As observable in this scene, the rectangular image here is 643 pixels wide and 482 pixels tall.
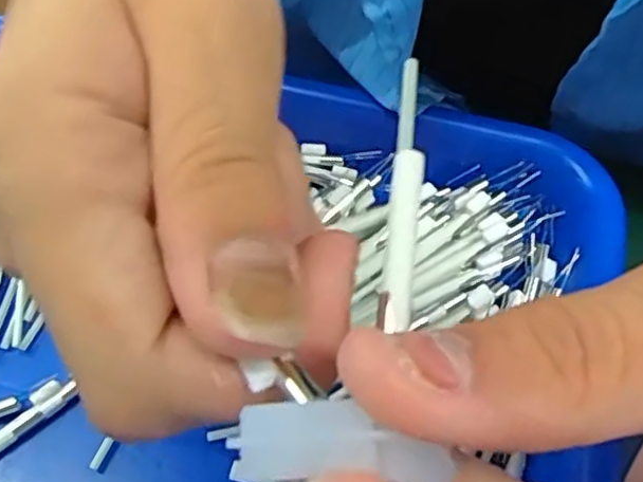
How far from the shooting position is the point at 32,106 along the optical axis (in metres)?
0.101

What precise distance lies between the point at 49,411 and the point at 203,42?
5.03 inches

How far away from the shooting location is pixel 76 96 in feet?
0.336

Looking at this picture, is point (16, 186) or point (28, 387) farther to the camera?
point (28, 387)

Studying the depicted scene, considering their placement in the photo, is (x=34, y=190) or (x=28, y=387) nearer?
(x=34, y=190)

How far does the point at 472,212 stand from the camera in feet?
0.711

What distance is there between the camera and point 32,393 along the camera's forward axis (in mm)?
191

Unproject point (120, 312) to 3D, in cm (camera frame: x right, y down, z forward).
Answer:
(-2.8, 1.0, 9.3)

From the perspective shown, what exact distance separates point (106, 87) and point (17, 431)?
123 millimetres

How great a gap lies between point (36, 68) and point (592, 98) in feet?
0.571

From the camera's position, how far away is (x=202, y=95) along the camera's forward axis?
4.16 inches

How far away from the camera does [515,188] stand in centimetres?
22.5

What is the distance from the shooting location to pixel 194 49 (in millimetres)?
109

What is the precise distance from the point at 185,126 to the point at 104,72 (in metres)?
0.016

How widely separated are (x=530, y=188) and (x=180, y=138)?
0.489 feet

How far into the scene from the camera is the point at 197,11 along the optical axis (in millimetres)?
113

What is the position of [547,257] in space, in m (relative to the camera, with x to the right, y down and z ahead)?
(0.070, 0.005, 0.217)

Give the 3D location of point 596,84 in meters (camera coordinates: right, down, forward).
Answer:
(0.084, -0.048, 0.216)

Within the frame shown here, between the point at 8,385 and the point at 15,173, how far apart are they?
119 millimetres

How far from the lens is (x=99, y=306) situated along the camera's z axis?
9.4cm
